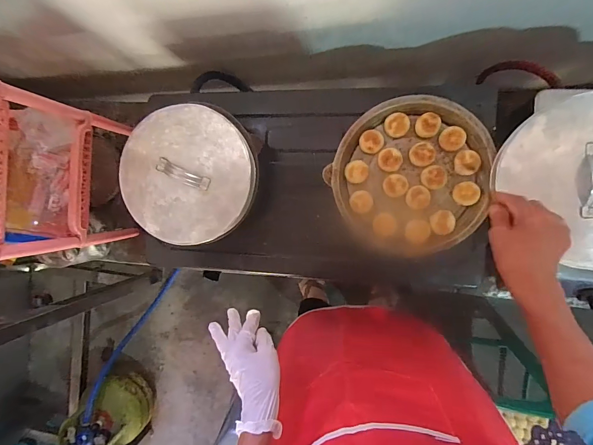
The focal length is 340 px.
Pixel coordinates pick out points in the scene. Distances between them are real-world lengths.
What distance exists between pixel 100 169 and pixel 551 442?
3.138 ft

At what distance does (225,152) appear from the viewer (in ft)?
1.99

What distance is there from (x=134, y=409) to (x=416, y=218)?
114.8cm

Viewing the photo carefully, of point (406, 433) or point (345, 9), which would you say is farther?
point (345, 9)

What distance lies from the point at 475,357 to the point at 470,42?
3.137 ft

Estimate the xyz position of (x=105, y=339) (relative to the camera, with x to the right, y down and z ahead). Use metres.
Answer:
(-0.732, 0.449, 1.279)

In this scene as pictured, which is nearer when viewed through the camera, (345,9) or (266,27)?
(345,9)

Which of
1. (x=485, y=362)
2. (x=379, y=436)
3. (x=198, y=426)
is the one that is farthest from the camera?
(x=198, y=426)

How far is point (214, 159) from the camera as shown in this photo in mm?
613

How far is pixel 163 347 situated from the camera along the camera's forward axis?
1.30m

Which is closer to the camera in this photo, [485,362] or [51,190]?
[51,190]

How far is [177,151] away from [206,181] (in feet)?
0.26

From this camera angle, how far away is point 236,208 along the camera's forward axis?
2.002 ft

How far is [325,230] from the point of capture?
116.5cm

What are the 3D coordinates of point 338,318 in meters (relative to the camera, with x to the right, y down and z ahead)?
(0.095, 0.221, 0.785)

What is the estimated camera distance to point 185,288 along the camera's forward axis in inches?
50.13

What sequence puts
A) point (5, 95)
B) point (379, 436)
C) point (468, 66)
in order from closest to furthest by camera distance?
point (379, 436)
point (5, 95)
point (468, 66)

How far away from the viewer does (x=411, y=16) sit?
67.0 cm

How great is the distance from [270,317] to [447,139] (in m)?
0.94

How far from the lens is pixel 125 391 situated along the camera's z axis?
3.713 ft

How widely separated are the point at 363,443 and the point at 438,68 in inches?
36.82

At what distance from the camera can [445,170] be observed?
59.3cm

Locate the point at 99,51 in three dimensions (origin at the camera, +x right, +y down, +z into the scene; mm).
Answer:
(-445, -386, 756)
